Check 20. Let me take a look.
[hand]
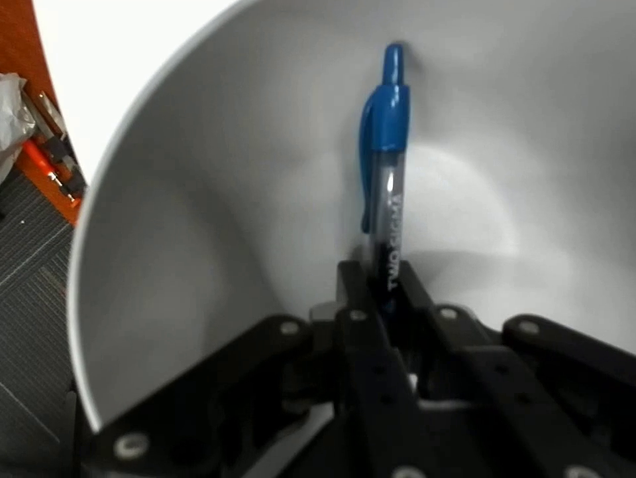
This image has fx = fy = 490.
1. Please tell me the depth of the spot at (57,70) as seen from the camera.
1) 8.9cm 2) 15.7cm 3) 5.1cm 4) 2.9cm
2) 15.7cm
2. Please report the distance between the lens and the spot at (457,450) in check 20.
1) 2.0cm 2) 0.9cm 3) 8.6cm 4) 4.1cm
3) 8.6cm
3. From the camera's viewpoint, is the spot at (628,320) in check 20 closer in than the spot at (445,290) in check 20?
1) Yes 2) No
1) Yes
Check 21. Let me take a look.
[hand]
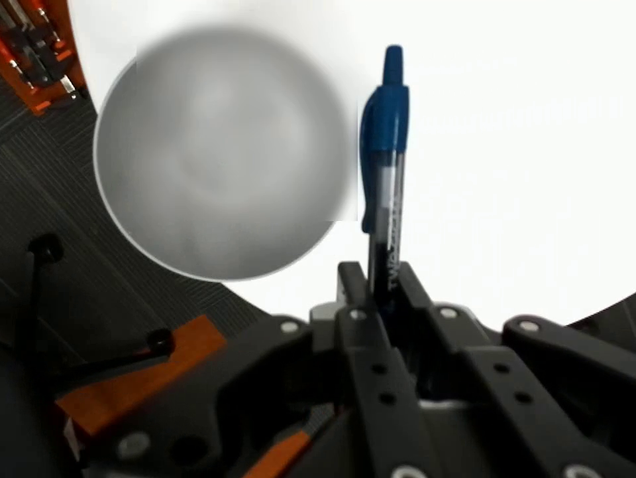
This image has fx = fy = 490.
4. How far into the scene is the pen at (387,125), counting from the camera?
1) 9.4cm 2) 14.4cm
2) 14.4cm
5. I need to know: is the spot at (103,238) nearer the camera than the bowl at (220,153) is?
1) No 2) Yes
1) No
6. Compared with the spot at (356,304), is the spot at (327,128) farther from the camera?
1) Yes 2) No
1) Yes
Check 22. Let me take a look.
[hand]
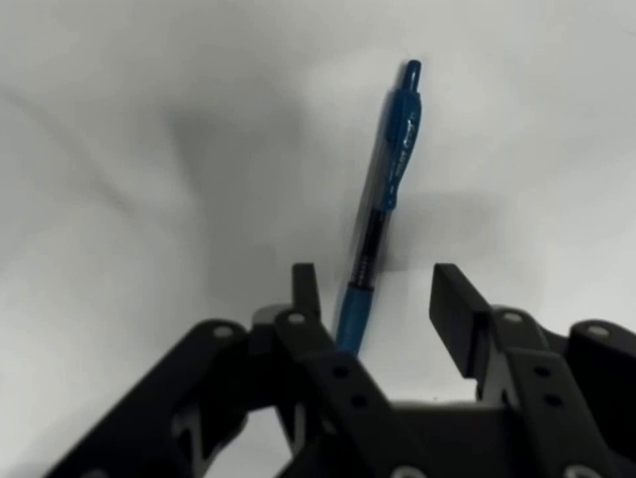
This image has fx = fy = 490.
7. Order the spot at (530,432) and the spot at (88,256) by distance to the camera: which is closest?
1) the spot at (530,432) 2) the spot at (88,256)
1) the spot at (530,432)
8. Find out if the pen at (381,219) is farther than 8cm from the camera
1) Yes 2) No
1) Yes
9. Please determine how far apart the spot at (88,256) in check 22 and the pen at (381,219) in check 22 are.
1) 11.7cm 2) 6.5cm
1) 11.7cm
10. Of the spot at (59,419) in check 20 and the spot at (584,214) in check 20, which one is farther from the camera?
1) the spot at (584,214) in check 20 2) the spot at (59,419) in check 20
2) the spot at (59,419) in check 20
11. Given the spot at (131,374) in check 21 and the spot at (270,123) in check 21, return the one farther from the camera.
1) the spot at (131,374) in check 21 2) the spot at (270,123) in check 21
1) the spot at (131,374) in check 21
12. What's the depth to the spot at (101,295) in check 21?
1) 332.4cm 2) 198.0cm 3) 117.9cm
3) 117.9cm
